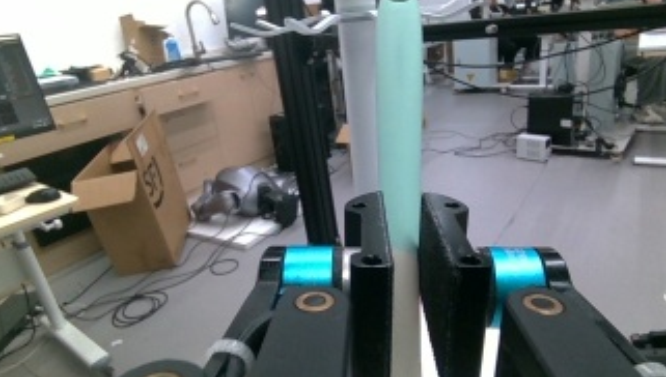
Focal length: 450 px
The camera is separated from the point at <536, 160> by 2.98m.
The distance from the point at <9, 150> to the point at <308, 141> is 1.53m.
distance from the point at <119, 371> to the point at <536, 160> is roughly 2.67m
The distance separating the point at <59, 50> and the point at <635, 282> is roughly 3.01m.
